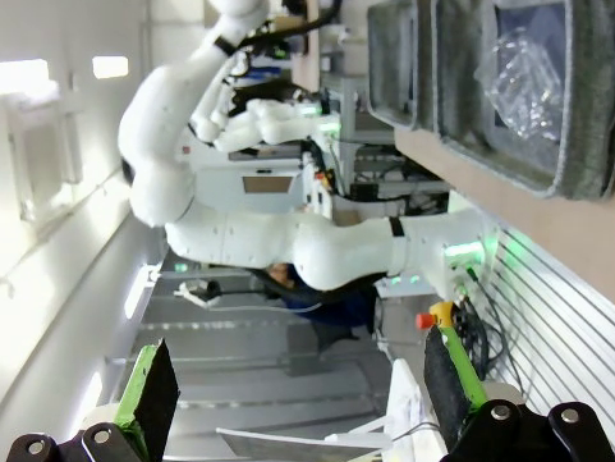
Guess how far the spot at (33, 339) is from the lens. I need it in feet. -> About 7.7 ft.
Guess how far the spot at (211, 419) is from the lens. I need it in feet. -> About 11.8 ft.
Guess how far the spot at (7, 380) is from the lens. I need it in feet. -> About 6.6 ft.
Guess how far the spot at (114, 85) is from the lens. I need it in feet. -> About 12.4 ft.
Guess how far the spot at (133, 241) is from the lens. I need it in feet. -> About 13.7 ft.
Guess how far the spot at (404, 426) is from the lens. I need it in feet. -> About 3.5 ft.
